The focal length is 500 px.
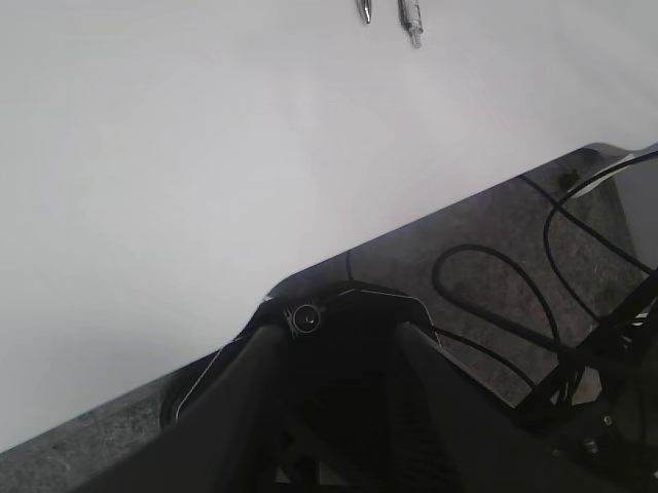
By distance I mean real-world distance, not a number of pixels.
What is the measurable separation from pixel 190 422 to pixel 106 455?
0.92m

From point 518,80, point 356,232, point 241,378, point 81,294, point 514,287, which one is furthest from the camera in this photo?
point 514,287

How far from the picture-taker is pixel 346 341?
86.2cm

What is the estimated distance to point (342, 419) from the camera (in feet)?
2.23

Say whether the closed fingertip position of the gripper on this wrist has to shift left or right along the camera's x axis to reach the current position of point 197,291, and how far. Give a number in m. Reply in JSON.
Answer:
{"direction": "left", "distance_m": 0.085}

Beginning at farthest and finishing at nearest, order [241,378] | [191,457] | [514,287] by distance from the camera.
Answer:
[514,287]
[241,378]
[191,457]

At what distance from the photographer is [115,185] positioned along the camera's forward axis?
0.31 metres

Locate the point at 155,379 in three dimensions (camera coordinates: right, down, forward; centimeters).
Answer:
(-10.4, 8.9, 30.4)

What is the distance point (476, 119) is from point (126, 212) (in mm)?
273

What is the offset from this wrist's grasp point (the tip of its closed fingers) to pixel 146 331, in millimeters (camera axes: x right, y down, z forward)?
(-112, 29, 185)

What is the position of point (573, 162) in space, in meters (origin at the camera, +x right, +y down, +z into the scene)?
(0.649, -0.180, 1.360)

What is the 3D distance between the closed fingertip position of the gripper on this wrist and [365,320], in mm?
807

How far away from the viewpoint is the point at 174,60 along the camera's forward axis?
33.2cm

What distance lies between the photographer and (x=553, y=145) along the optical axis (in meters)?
0.43

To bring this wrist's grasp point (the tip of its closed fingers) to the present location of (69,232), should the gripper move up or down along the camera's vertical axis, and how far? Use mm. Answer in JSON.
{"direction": "up", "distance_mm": 30}

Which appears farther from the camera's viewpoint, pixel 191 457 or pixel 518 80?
pixel 518 80

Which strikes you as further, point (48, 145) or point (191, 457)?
point (48, 145)

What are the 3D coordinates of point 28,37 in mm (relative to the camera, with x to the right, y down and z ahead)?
(-180, -115, 305)

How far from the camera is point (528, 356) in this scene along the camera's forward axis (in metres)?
1.24

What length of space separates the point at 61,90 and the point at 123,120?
3.8cm

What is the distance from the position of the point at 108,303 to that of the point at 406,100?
0.25 m

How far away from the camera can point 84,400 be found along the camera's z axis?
290 millimetres

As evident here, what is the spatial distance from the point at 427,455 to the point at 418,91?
0.35 metres

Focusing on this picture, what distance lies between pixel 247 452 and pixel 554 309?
135.1 centimetres

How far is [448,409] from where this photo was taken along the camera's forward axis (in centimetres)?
8.2

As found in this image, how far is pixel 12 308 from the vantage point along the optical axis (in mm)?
284
